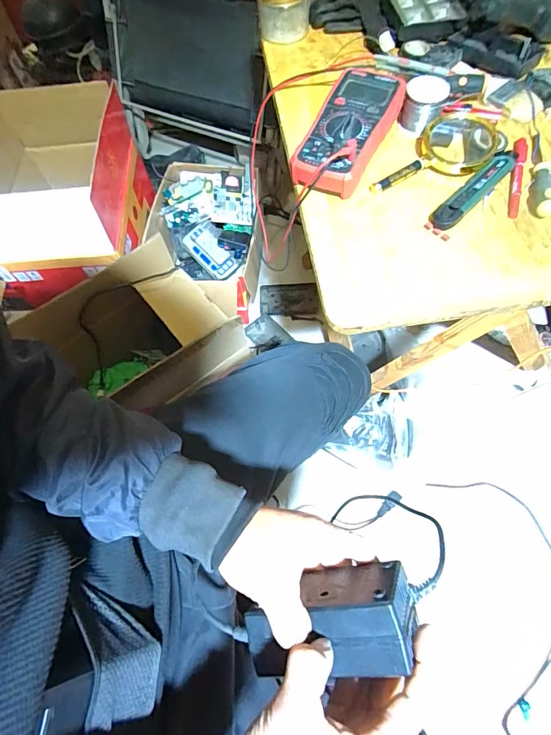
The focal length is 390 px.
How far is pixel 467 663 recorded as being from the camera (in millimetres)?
729

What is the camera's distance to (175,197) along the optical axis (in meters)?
0.990

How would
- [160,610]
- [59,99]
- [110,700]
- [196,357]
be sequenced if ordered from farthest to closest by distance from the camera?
[59,99], [196,357], [160,610], [110,700]

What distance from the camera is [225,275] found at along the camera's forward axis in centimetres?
95.9

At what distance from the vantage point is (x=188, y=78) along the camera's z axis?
3.484 ft

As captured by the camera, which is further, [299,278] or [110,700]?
[299,278]

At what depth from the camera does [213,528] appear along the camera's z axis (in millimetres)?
297

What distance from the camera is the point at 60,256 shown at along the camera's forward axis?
32.70 inches

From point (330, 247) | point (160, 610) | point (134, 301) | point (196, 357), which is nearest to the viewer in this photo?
point (160, 610)

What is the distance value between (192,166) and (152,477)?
3.202ft

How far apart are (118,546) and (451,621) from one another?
0.712 metres

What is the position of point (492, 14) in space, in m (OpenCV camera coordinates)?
(0.322, -0.524, 0.584)

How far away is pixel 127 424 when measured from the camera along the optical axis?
32.5cm

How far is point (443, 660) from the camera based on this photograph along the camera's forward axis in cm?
74.1

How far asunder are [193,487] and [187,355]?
33.1cm

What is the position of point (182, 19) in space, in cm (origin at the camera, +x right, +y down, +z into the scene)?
(-22.5, -84.2, 95.1)

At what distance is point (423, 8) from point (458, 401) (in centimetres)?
75.3

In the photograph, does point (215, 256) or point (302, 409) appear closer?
point (302, 409)

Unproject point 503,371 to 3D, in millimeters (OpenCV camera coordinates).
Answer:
(557, 9, 959)

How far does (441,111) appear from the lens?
20.32 inches

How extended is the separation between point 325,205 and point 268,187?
732 mm

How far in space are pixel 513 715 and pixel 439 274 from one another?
798 millimetres

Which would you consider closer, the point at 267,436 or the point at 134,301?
the point at 267,436
